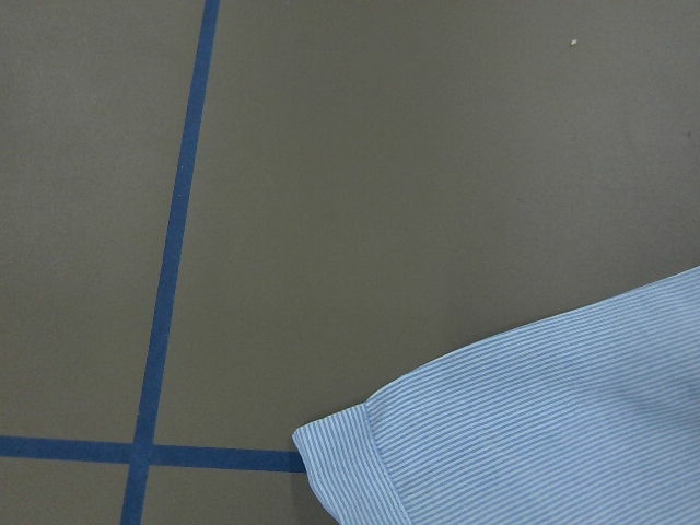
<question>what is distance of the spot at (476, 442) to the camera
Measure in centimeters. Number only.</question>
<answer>26.1</answer>
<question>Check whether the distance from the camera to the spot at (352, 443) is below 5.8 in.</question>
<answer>no</answer>
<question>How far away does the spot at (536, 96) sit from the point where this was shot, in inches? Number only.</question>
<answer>13.2</answer>
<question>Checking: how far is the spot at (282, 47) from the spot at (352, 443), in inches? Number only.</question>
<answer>10.0</answer>
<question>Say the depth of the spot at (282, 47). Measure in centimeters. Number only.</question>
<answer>34.0</answer>
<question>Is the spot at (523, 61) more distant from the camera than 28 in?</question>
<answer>no</answer>
